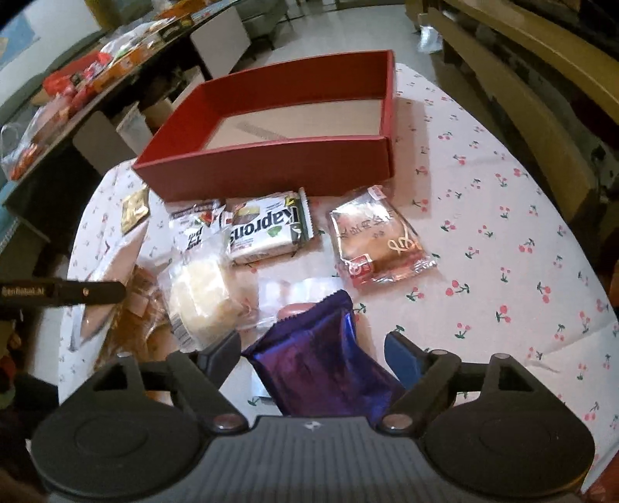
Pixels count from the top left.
Prompt: Tell me the distance from the camera to the point at (168,326).
A: 95 inches B: 44 inches C: 10 inches D: 21 inches
Response: C: 10 inches

Prompt: which is deeper the point at (282,175) or the point at (463,322)
A: the point at (282,175) B: the point at (463,322)
Response: A: the point at (282,175)

Prompt: Next: depth of the point at (376,106) minus depth of the point at (500,322).
A: 5 inches B: 3 inches C: 4 inches D: 2 inches
Response: A: 5 inches

Prompt: Using depth, how far is the point at (437,311) from the point at (282,175)?
A: 16 inches B: 10 inches C: 7 inches D: 4 inches
Response: C: 7 inches

Prompt: Tell me if the point at (437,311) is beyond 13 inches from the camera.
A: No B: Yes
Response: A: No

Prompt: Estimate how far from the lens the point at (205,69) is.
A: 34 inches B: 48 inches
Response: A: 34 inches

